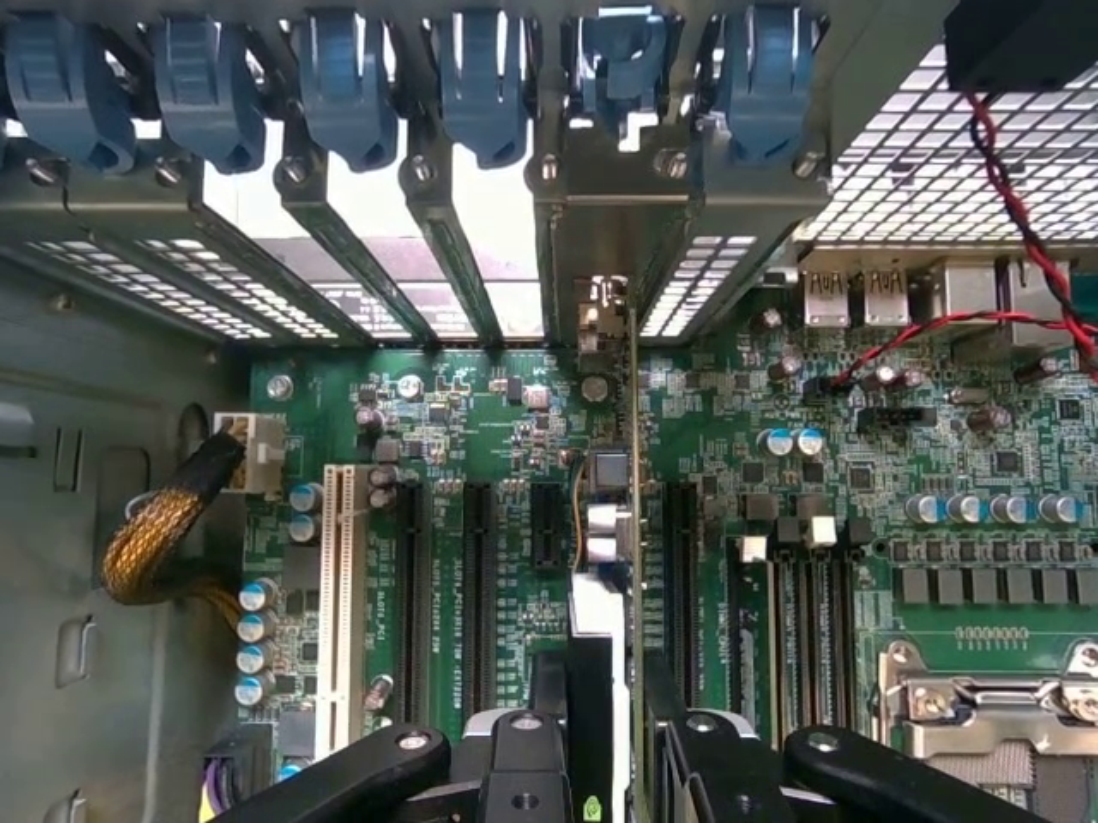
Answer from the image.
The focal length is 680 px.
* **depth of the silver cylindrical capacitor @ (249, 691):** 197 mm
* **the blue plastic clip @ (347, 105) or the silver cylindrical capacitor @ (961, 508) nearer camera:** the blue plastic clip
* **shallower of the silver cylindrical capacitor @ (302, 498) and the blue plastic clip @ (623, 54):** the blue plastic clip
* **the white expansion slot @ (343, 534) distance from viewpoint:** 199 mm
